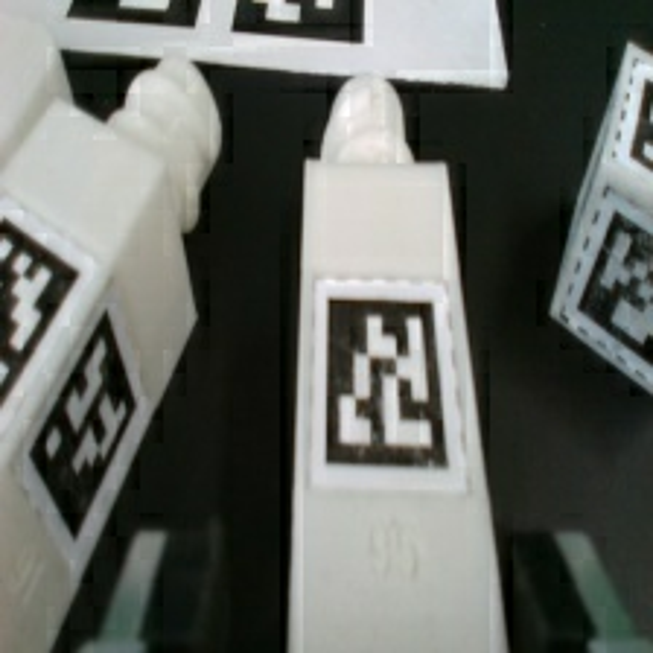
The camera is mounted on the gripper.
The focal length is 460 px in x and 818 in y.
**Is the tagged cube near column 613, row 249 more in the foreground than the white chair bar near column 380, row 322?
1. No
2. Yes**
1.

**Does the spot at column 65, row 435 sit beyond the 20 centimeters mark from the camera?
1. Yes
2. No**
2.

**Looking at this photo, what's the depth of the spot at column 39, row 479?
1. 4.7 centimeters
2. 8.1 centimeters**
2.

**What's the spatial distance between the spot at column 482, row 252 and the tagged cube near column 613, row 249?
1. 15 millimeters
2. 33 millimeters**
2.

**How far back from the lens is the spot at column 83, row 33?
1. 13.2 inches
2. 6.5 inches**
2.

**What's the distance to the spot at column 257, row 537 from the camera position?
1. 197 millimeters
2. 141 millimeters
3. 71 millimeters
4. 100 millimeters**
4.

